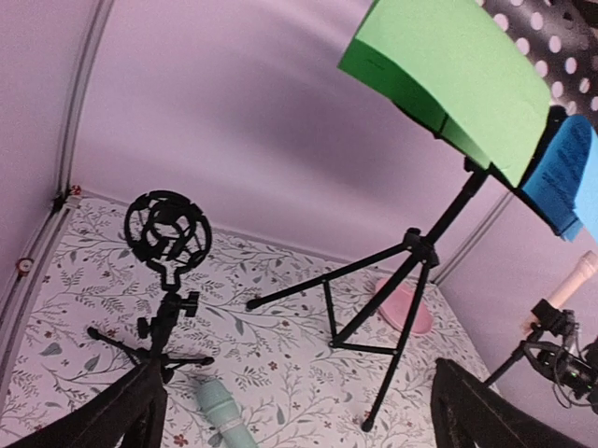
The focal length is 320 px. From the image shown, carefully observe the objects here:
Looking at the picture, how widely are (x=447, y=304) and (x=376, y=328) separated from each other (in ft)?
1.387

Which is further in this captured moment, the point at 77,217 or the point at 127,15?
the point at 77,217

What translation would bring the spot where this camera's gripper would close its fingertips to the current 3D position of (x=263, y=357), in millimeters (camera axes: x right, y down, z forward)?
(-56, 177, 405)

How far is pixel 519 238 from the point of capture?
33.51 inches

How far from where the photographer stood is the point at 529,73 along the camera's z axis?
23.3cm

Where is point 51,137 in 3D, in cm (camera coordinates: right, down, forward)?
(-44.1, -14.9, 44.5)

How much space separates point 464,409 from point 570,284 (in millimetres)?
661

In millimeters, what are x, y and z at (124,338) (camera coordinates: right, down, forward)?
(-250, 172, 397)

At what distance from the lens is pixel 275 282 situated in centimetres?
66.7

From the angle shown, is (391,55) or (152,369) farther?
(391,55)

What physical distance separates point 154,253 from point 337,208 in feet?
1.823

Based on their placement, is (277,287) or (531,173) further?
(277,287)

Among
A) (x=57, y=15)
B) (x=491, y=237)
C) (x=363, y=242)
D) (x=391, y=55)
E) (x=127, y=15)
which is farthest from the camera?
(x=491, y=237)

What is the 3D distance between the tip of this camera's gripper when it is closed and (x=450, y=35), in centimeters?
25.8

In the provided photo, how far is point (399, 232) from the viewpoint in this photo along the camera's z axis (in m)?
0.895

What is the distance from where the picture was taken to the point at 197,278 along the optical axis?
0.568 m

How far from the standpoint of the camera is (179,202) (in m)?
0.333

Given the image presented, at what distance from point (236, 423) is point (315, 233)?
53.6 cm

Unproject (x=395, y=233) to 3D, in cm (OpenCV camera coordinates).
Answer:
(28.8, 3.9, 89.4)

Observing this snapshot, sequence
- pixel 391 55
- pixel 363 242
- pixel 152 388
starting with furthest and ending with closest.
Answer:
pixel 363 242
pixel 391 55
pixel 152 388

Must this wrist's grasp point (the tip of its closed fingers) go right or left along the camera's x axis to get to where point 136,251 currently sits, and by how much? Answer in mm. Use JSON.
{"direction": "left", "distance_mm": 154}

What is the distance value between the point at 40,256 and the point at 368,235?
779 mm

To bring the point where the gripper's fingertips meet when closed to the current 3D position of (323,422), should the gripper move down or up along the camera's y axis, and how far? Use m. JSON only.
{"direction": "down", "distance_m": 0.274}

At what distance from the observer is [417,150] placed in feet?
2.418

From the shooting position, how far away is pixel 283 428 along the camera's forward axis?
0.404 meters

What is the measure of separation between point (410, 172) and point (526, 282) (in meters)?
0.522

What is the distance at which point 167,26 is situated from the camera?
0.454m
